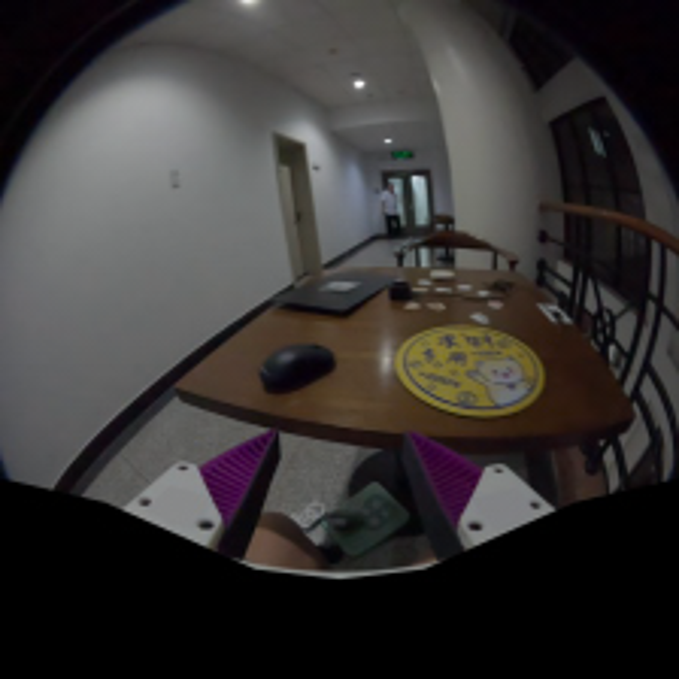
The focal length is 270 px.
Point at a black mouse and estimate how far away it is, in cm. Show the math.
Position in the image: (295, 365)
Edge pixels: (260, 378), (332, 354)
Size in pixels = √((332 - 260)² + (378 - 354)²) = 76 px
Actual size ≈ 8.2 cm
Distance = focal length × actual size / size in pixels = 270 × 8.2 / 76 = 29.1 cm
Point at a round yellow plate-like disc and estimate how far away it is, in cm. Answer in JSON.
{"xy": [471, 371], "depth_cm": 25.5}
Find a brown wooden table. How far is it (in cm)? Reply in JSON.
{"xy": [350, 389], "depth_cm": 26.2}
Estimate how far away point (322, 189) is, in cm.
327.8
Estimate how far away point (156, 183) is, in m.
1.103
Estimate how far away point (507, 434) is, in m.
0.173
